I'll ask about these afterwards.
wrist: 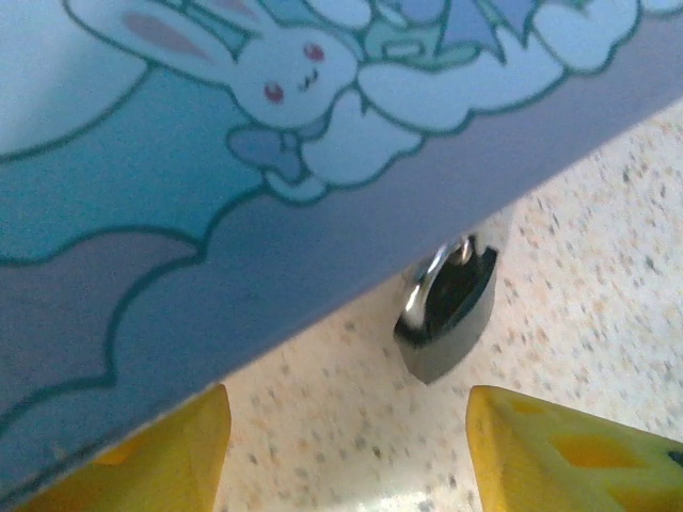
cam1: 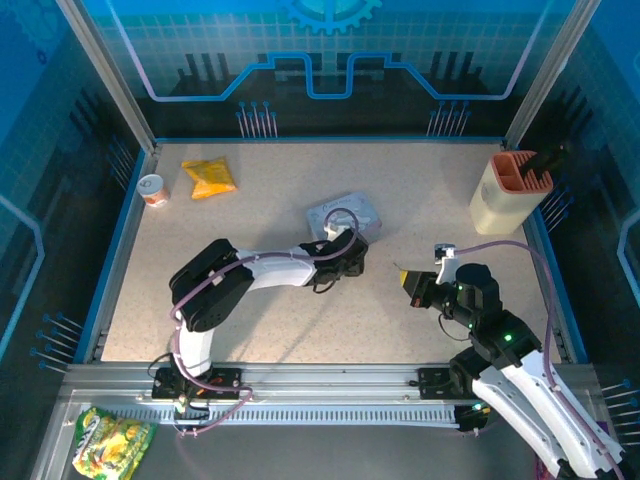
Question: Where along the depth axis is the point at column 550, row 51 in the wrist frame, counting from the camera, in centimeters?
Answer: 5.1 cm

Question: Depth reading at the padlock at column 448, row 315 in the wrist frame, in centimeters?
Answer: 10.1 cm

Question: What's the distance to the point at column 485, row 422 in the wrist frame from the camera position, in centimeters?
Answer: 8.2 cm

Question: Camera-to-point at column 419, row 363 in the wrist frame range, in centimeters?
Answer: 10.8 cm

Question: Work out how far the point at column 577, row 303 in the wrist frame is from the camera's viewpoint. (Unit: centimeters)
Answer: 13.4 cm

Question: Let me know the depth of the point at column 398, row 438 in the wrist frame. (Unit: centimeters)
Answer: 11.5 cm

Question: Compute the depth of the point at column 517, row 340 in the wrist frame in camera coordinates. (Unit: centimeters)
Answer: 12.7 cm

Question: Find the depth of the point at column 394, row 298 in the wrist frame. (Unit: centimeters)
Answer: 12.1 cm

